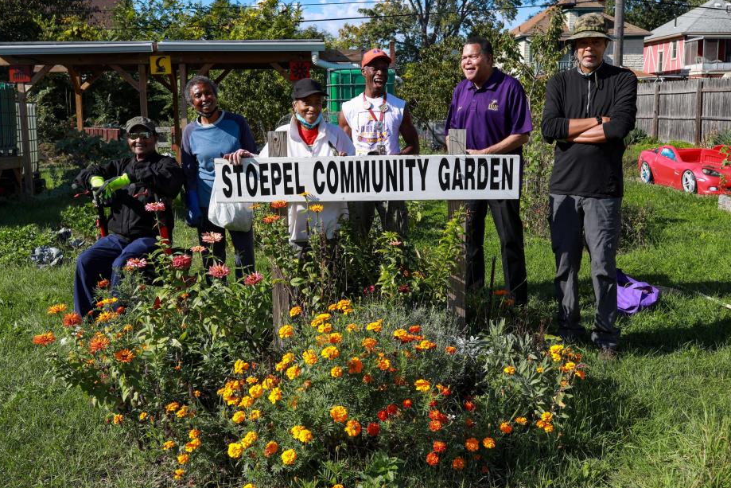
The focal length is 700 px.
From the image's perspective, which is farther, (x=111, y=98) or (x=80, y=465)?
(x=111, y=98)

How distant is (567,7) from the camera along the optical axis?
31.0ft

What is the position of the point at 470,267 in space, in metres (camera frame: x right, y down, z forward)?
(0.75, 0.17, 4.98)

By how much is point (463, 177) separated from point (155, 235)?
2268 mm

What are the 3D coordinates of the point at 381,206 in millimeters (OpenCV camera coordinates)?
(103, -243, 4536)

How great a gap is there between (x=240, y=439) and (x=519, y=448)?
124 cm

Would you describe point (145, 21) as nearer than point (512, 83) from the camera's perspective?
No

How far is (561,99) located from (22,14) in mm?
30609

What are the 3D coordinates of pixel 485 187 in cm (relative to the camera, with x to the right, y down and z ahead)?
(64, -30, 374)

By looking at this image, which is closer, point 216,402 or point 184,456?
point 184,456

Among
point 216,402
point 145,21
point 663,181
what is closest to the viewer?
point 216,402

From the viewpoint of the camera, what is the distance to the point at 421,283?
13.1ft

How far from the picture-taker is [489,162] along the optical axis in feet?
12.2

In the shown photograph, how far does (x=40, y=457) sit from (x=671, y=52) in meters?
54.0

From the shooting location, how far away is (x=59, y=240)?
7610 millimetres

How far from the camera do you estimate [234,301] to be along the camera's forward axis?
3377mm

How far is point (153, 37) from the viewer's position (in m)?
25.4

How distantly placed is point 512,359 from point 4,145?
1155cm

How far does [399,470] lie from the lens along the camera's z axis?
288 centimetres

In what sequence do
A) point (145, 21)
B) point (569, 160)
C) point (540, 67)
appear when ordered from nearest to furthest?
point (569, 160) < point (540, 67) < point (145, 21)

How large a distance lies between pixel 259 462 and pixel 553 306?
318 centimetres

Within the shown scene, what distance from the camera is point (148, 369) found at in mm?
3171

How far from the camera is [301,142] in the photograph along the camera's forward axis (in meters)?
4.14
